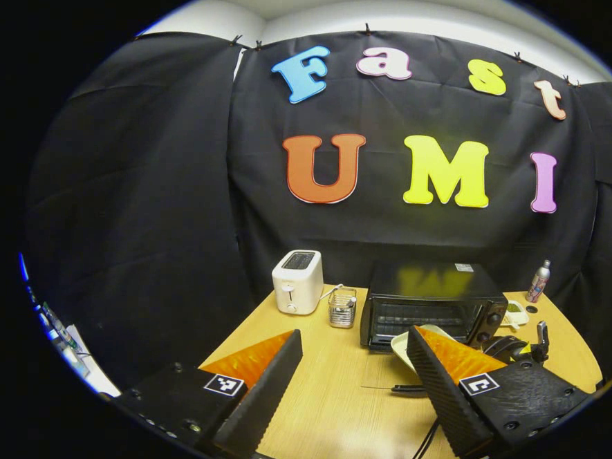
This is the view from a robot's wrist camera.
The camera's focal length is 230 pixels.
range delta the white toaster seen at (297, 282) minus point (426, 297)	22 cm
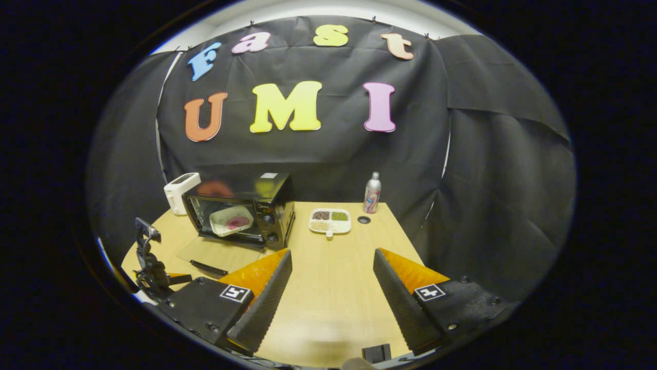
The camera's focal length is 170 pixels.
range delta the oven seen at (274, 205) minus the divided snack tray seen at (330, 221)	-20 cm
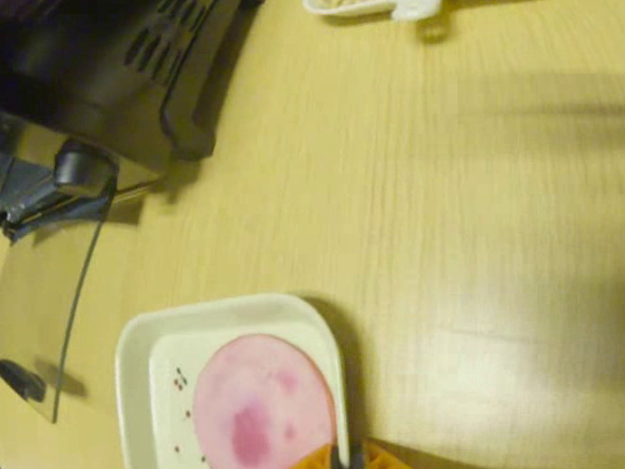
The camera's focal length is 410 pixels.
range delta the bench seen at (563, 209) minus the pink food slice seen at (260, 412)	-3 cm
